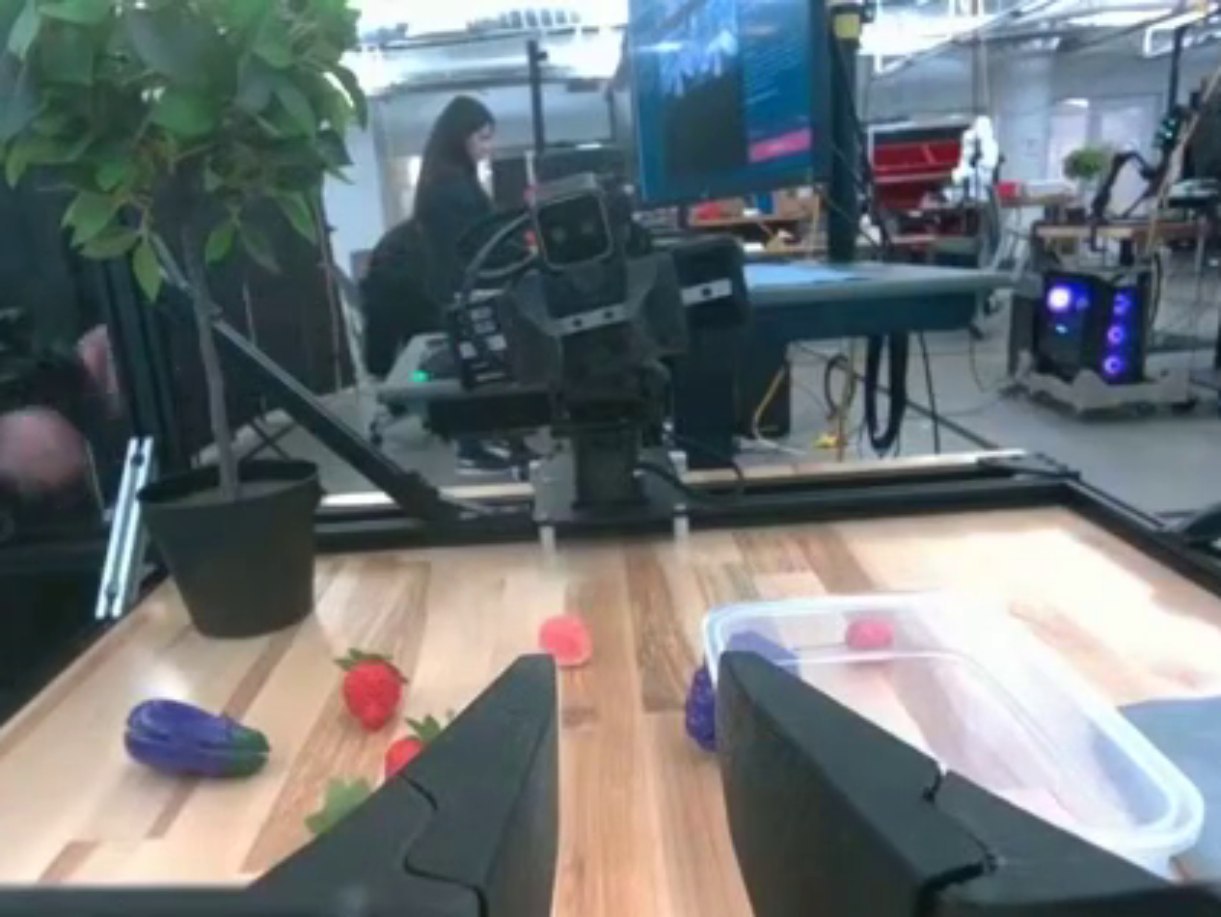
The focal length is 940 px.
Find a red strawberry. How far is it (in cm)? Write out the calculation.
Location: (377, 681)
Opposite edges: (344, 661), (395, 712)
Size in pixels = √((395 − 344)² + (712 − 661)²) = 72 px
Real size ≈ 3.9 cm
Distance from the camera = focal length × real size ÷ size in pixels = 940 × 3.9 ÷ 72 = 50.9 cm
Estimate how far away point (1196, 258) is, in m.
4.264
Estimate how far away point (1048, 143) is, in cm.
466.1
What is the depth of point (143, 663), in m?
0.595
